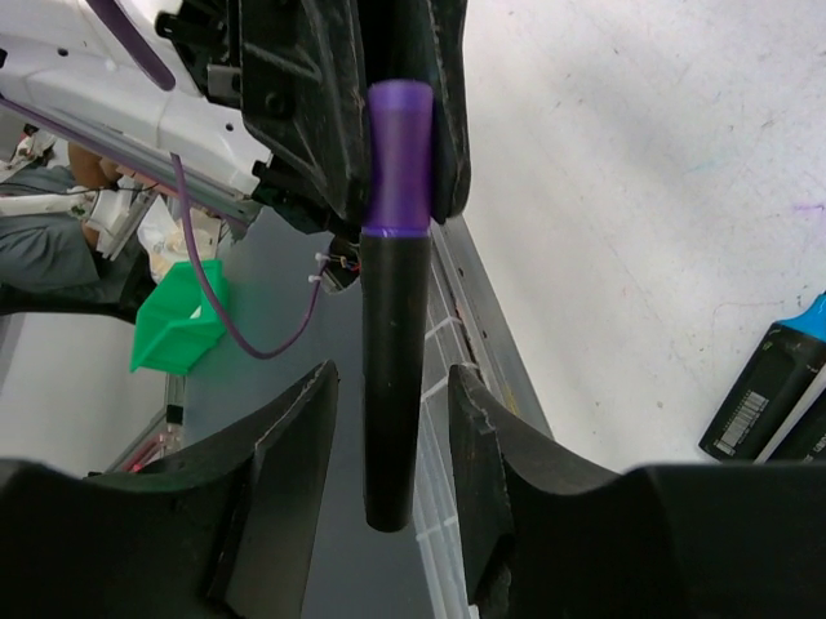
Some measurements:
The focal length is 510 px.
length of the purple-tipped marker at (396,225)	11 cm.
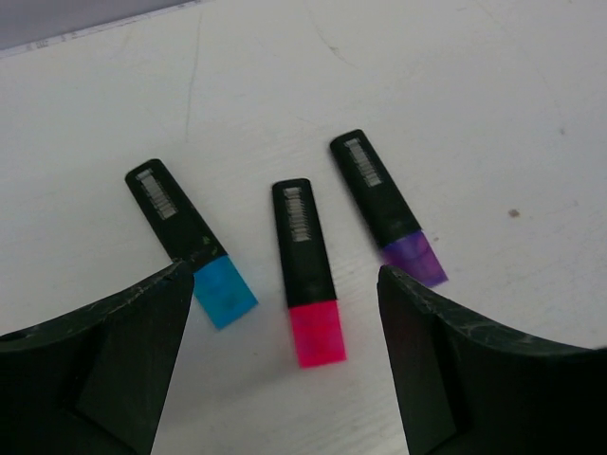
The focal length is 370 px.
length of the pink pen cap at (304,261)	10 cm.
